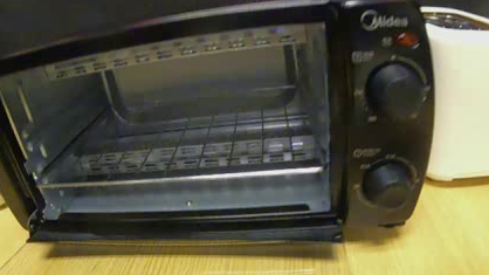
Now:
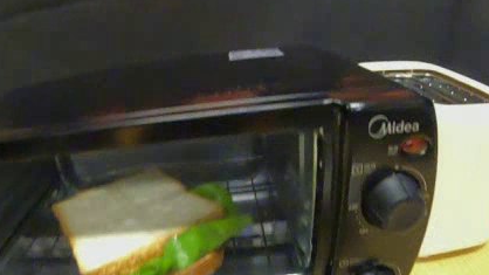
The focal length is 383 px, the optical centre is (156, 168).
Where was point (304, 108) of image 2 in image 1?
[306, 7]
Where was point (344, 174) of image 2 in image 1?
[346, 63]
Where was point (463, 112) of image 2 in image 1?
[473, 38]
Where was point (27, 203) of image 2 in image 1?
[79, 125]
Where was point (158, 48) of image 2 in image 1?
[203, 3]
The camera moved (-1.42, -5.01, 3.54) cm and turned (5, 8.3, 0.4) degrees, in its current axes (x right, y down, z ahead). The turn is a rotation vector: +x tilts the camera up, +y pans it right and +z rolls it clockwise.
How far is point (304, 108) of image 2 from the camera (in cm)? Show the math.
Match in image 1: (306, 7)
Lens distortion: too large to triangulate
Estimated depth ~ 15.6 cm
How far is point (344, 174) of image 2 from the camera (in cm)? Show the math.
Match in image 1: (346, 63)
Lens distortion: too large to triangulate
Estimated depth ~ 16.5 cm
